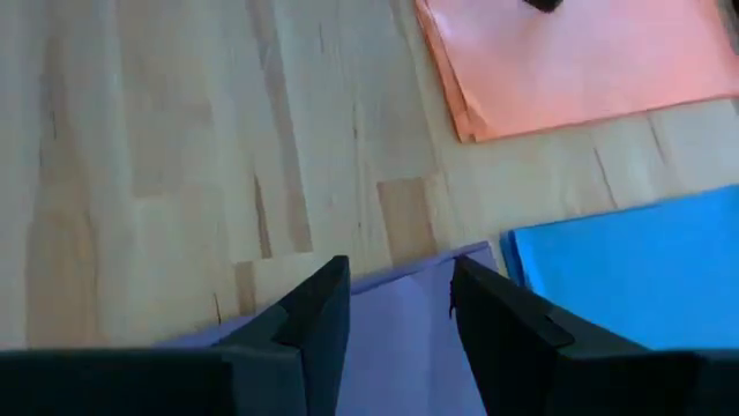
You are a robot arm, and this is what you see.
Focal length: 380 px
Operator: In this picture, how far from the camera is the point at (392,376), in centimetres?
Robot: about 20.3 centimeters
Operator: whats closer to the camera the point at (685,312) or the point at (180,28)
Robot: the point at (180,28)
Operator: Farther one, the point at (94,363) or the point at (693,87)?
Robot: the point at (693,87)
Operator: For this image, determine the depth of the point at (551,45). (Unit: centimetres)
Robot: about 28.9 centimeters
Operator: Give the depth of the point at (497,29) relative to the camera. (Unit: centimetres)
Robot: about 27.8 centimeters
